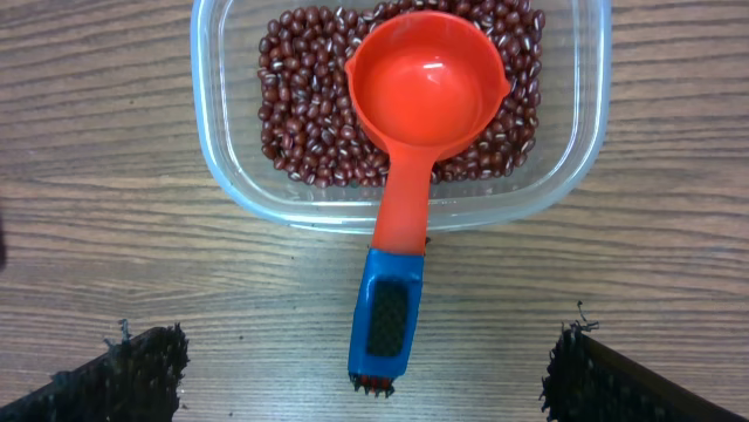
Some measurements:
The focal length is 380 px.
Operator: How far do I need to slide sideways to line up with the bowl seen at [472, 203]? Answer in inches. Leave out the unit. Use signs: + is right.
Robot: 1.6
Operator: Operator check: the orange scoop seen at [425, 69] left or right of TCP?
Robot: right
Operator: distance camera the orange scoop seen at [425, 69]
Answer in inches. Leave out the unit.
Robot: 6.9
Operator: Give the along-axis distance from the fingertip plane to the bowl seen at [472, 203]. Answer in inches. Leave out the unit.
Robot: 2.7
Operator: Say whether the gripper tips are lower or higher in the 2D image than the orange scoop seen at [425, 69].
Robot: lower
